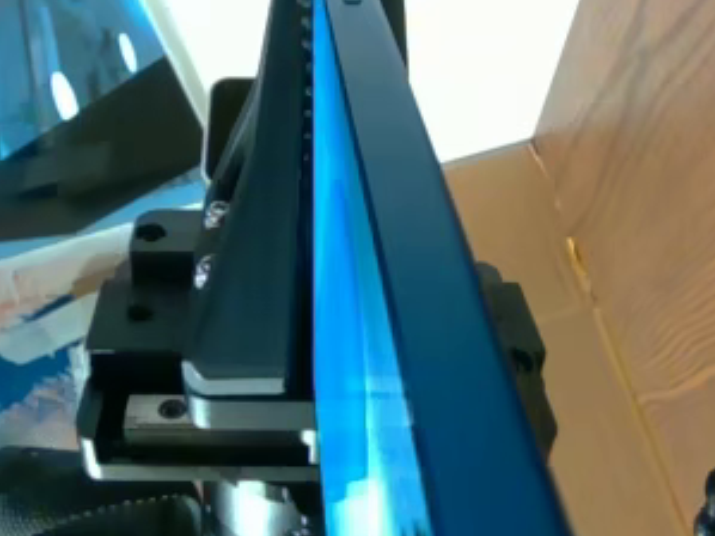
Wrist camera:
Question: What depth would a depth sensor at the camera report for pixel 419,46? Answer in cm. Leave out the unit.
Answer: 73.6

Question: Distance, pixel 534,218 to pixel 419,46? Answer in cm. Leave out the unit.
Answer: 30.4

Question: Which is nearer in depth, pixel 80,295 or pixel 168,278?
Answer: pixel 168,278

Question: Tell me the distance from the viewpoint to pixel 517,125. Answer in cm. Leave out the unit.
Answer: 93.7

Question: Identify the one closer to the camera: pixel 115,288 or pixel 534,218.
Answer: pixel 115,288

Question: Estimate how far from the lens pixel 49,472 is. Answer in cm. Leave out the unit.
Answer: 21.7

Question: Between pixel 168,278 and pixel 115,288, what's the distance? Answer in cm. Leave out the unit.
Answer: 1.3

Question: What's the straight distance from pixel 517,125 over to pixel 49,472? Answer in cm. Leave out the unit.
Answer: 80.3

